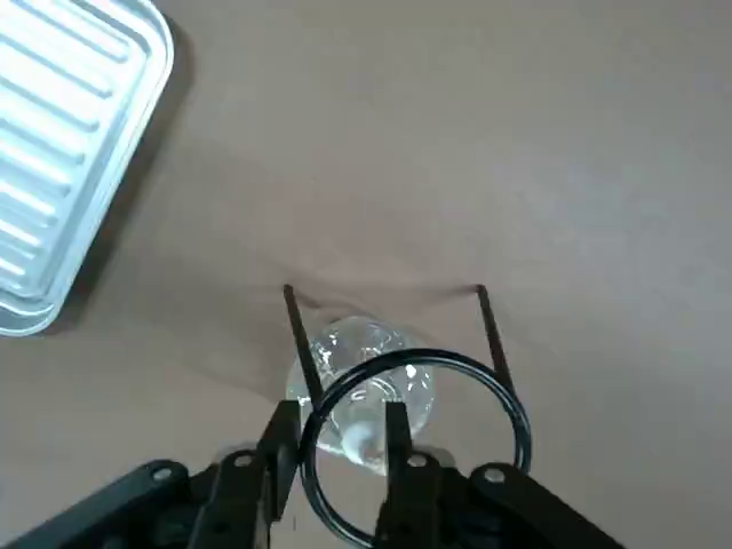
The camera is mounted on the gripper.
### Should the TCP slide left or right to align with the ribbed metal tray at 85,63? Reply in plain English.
The ribbed metal tray at 85,63? left.

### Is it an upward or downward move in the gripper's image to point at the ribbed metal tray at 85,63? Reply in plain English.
Up, in its own frame.

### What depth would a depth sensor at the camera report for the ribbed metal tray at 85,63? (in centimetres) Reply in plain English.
It's 23.0 cm away.

